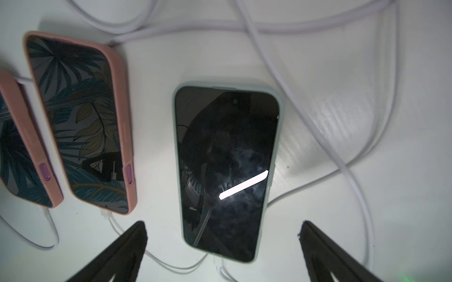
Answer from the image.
sideways alignment to the pink-cased phone at x=44, y=190: left: 0.205 metres
remaining stroke from fingertips to the pink-cased phone at x=44, y=190: 0.073 metres
